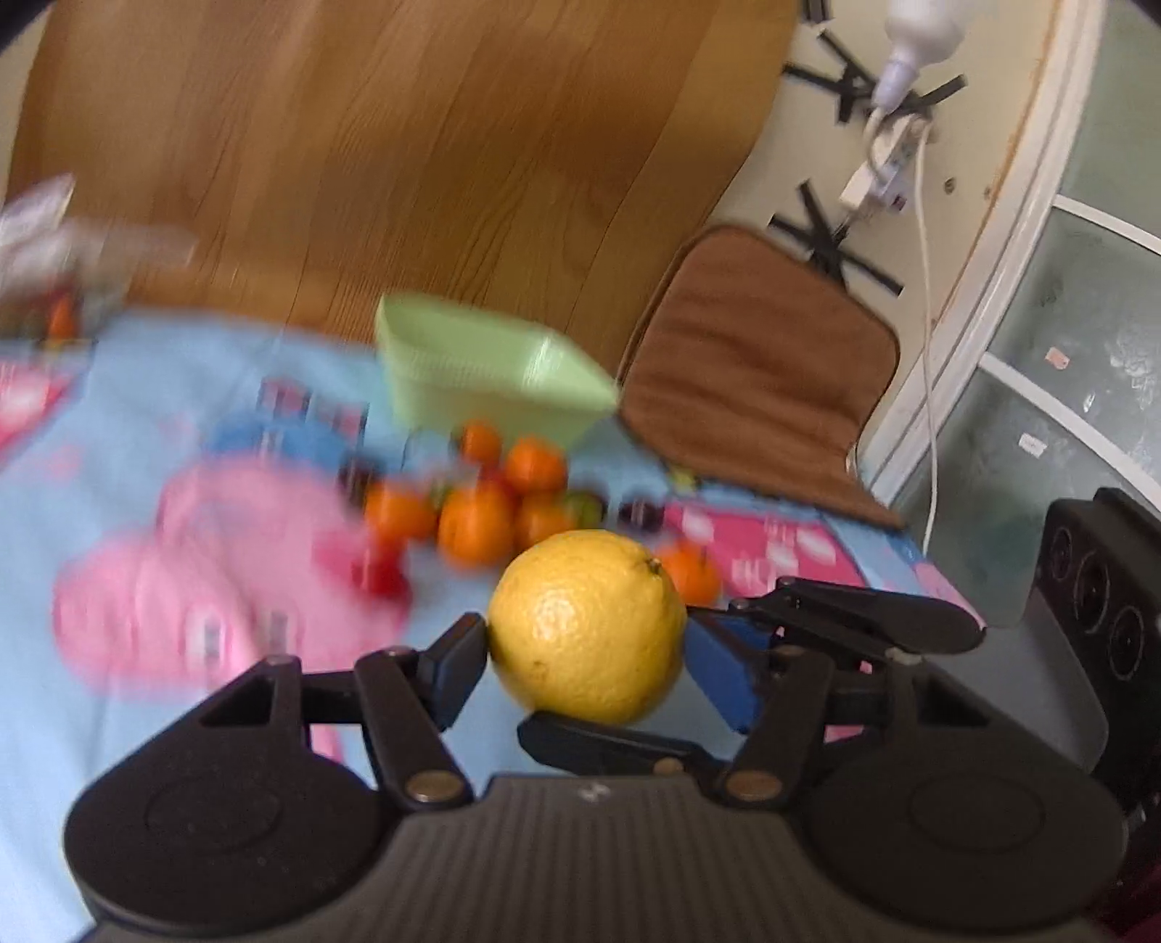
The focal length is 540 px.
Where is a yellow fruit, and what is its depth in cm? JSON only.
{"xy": [586, 616], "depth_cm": 13.4}
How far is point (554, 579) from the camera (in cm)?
14.1
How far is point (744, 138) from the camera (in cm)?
41.2
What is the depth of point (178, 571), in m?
0.17
